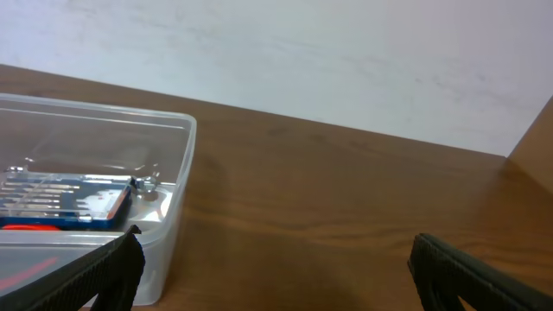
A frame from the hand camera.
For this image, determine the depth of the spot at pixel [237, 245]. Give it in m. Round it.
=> Close to 0.30 metres.
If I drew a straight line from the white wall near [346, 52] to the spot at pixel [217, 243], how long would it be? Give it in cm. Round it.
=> About 42 centimetres, straight-line.
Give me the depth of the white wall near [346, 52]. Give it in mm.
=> It's about 535 millimetres away.
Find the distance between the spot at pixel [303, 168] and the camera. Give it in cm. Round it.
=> 46 centimetres or so.
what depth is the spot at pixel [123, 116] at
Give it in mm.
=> Somewhere near 315 millimetres.
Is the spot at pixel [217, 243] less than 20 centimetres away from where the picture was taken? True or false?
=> false
